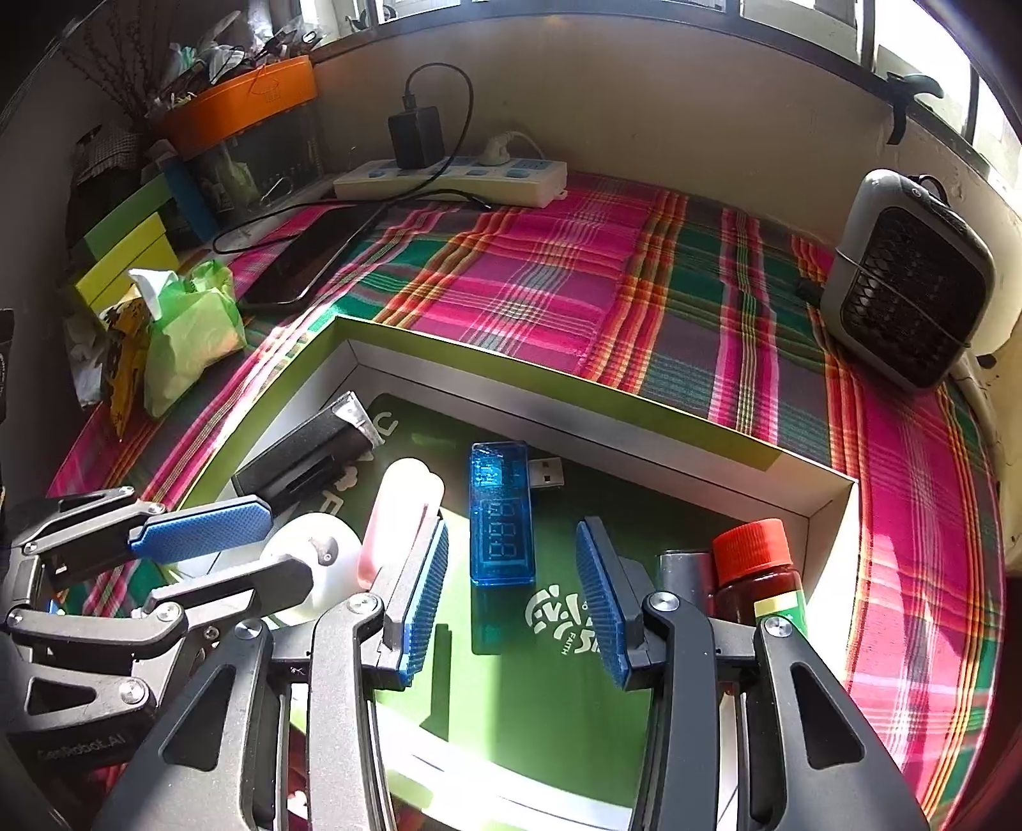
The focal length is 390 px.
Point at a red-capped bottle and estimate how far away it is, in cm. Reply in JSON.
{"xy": [761, 584], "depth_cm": 9.6}
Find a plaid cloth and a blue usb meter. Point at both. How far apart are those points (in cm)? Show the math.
Plaid cloth: pixel (665, 295), depth ≈ 22.4 cm
Blue usb meter: pixel (502, 558), depth ≈ 12.5 cm
Difference across the image ≈ 16.2 cm
Depth difference = 22.4 - 12.5 = 9.9 cm
Total distance = sqrt(difference across the image^2 + depth difference^2) = sqrt(16.2^2 + 9.9^2) = 19.0 cm
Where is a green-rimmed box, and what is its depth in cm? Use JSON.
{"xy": [512, 728], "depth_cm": 10.3}
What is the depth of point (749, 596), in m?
0.097
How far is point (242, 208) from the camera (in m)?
0.381
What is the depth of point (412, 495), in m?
0.128
